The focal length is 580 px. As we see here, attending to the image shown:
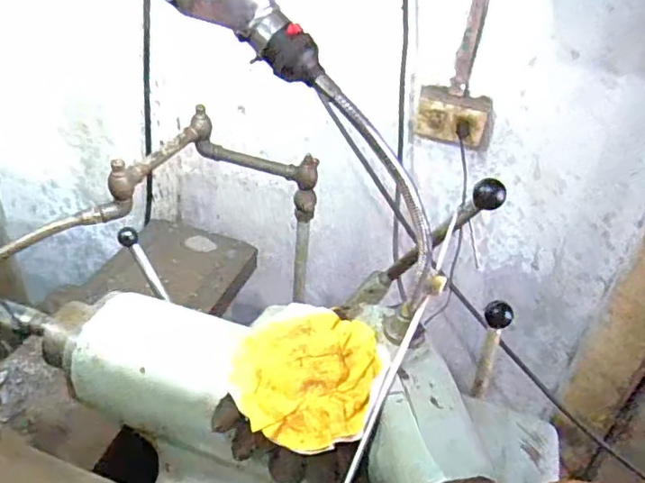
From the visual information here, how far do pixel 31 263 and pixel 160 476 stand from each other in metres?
1.13

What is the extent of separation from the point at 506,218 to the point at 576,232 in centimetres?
12.8

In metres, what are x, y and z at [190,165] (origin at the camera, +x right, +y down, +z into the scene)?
(-0.295, -0.170, 1.296)

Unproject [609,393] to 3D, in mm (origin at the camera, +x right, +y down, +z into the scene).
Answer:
(605, 320, 1223)

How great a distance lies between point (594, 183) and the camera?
1.01m

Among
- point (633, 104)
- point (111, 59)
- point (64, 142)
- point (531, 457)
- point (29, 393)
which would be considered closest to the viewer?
point (531, 457)

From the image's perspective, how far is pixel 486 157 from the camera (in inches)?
41.29

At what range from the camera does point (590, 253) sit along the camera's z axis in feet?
3.62

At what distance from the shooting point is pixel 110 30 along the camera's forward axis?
4.073 feet

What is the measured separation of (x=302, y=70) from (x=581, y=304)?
0.95 meters

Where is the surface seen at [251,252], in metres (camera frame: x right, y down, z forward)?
(-0.125, 0.020, 1.029)

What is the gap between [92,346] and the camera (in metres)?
0.60

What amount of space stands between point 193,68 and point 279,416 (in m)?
0.86

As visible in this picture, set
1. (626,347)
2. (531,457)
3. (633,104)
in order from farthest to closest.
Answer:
(626,347)
(633,104)
(531,457)

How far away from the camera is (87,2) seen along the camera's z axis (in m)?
1.22

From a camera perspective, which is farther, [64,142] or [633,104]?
[64,142]

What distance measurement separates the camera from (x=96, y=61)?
4.215ft

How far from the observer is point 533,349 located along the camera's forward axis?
1248 mm

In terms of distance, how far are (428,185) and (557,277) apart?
32.3cm

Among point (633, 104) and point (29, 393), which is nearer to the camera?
point (29, 393)

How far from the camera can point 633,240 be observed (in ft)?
3.40

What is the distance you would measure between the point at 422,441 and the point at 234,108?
2.924 feet

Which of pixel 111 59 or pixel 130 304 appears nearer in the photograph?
pixel 130 304
